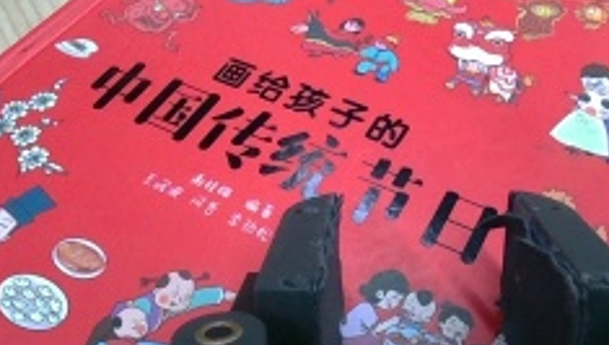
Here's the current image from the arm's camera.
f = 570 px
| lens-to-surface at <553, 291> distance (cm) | 7 |
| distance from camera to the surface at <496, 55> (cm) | 15 |
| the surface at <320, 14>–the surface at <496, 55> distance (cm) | 5 |
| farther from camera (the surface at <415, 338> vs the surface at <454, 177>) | surface at <454, 177> |
